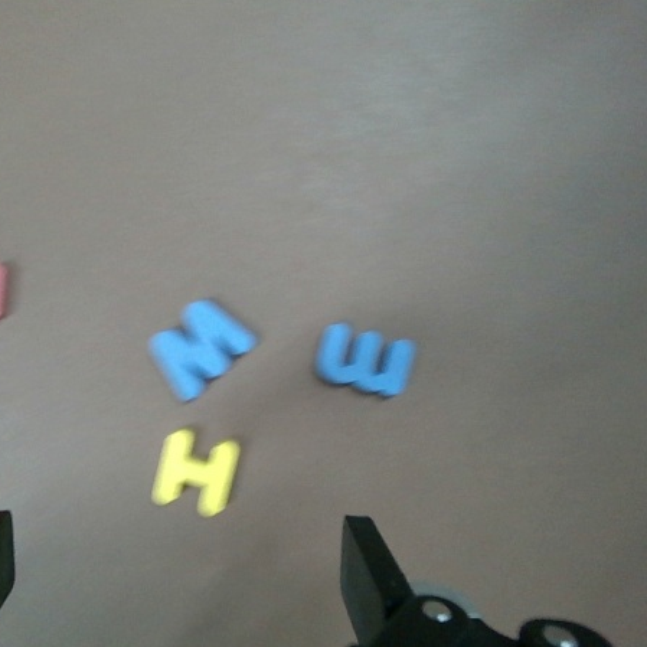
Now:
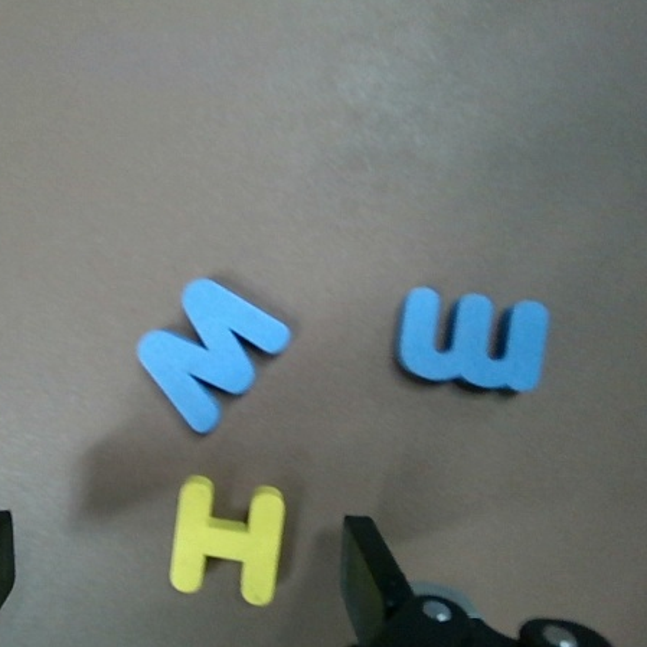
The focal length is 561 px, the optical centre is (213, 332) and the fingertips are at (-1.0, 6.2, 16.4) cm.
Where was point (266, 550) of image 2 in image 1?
[220, 480]
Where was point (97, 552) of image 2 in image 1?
[102, 475]
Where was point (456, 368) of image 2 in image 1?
[352, 376]
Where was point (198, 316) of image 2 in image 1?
[195, 324]
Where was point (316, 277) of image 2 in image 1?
[275, 308]
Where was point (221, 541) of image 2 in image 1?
[190, 473]
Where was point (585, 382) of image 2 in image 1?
[432, 394]
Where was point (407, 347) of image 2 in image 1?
[323, 361]
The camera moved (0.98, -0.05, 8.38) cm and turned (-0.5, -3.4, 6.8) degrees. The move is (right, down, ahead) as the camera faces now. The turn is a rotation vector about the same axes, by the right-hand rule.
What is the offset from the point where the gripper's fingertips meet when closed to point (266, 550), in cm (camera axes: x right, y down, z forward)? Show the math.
In image 1: (220, 480)
Lens distortion: small
With the camera's turn undone = (220, 480) rotated by (0.5, 3.4, -6.8) degrees = (270, 471)
Shift in y = 471 − 550 = -79 px
Pixels from centre = 471 − 332 = 139 px
Depth = (focal length × move down − pixels from centre × move ahead) ÷ shift = (561 × (-0.05) − 139 × 8.38) ÷ (-79) = (-28.05 − 1164.82) ÷ (-79) = -1192.87 ÷ (-79) = 15.1 cm
Right of the camera = (x − centre x) × depth ÷ focal length = (266 − 213) × 15.1 ÷ 561 = 1.4 cm
Down from the camera = (y − centre y) × depth ÷ focal length = (550 − 332) × 15.1 ÷ 561 = 5.9 cm
Offset = (right, down, depth) − fingertips = (1.4, 5.9, 15.1) − (-1.0, 6.2, 16.4) = (2.4, -0.3, -1.3) cm
Between the fingers? maybe
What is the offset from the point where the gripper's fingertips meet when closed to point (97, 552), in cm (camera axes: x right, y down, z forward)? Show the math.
In image 1: (102, 475)
Lens distortion: small
With the camera's turn undone = (102, 475) rotated by (0.5, 3.4, -6.8) degrees = (154, 479)
Shift in y = 479 − 552 = -73 px
Pixels from centre = 479 − 332 = 147 px
Depth = (focal length × move down − pixels from centre × move ahead) ÷ shift = (561 × (-0.05) − 147 × 8.38) ÷ (-73) = (-28.05 − 1231.86) ÷ (-73) = -1259.91 ÷ (-73) = 17.3 cm
Right of the camera = (x − centre x) × depth ÷ focal length = (97 − 213) × 17.3 ÷ 561 = -3.6 cm
Down from the camera = (y − centre y) × depth ÷ focal length = (552 − 332) × 17.3 ÷ 561 = 6.8 cm
Offset = (right, down, depth) − fingertips = (-3.6, 6.8, 17.3) − (-1.0, 6.2, 16.4) = (-2.6, 0.6, 0.9) cm
Between the fingers? maybe
